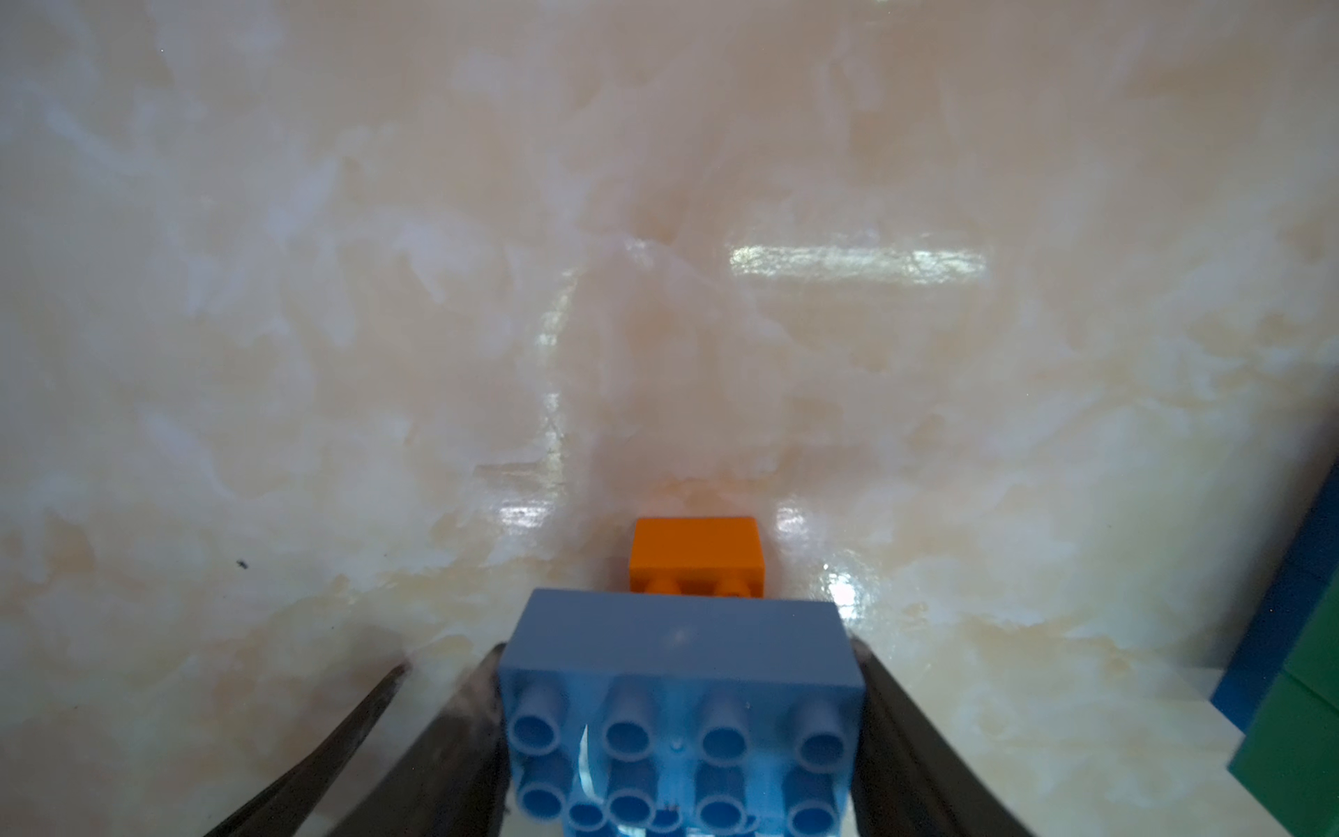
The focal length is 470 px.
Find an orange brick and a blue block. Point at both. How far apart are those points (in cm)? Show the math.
Orange brick: at (694, 556), depth ~ 10.8 cm
Blue block: at (681, 707), depth ~ 7.4 cm
Offset in the image plane ~ 1.3 cm
Depth offset = 10.8 - 7.4 = 3.4 cm
Total distance = sqrt(offset in the image plane**2 + depth offset**2) = sqrt(1.3**2 + 3.4**2) = 3.6 cm
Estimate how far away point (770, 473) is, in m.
0.122
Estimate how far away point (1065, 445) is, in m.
0.118
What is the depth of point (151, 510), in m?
0.130
